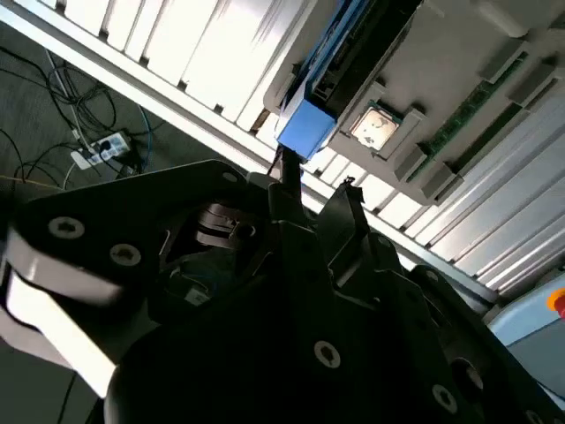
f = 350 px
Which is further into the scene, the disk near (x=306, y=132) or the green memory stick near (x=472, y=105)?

green memory stick

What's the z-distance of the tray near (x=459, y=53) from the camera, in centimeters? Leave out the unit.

29

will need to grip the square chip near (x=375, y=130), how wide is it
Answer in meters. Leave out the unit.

0.03

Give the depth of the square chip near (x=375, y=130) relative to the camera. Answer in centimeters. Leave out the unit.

32

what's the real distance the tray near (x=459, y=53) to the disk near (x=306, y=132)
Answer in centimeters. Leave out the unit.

20

